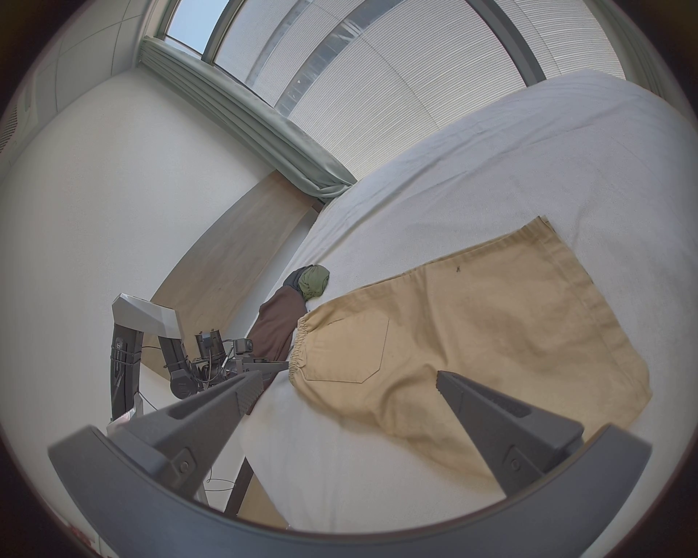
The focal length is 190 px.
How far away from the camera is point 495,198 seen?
0.267m

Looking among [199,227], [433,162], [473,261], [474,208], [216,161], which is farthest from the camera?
[216,161]

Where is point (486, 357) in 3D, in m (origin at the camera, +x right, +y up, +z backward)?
(0.145, -0.081, -0.161)

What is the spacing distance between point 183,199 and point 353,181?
112.0cm

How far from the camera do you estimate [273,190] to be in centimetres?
118.1

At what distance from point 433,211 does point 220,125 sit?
5.410ft

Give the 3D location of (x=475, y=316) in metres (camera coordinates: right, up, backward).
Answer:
(0.149, -0.043, -0.192)

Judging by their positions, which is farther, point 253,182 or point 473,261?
point 253,182

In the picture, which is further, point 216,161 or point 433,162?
point 216,161

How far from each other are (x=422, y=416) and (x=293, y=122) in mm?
1522

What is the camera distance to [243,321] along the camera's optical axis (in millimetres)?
887

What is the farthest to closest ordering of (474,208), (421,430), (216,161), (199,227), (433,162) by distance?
(216,161), (199,227), (433,162), (474,208), (421,430)

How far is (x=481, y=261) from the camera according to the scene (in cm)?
22.1

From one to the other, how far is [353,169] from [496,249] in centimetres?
127.1

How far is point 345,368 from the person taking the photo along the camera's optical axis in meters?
0.254

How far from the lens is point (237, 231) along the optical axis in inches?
38.31

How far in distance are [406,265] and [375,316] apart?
0.117 meters

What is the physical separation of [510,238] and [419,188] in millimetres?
362

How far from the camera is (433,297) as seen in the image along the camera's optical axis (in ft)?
0.789

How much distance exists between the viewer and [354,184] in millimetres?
1283

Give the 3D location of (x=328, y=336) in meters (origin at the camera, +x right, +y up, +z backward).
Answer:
(-0.035, -0.103, -0.329)

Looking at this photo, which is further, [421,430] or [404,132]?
[404,132]

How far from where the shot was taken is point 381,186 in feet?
2.518
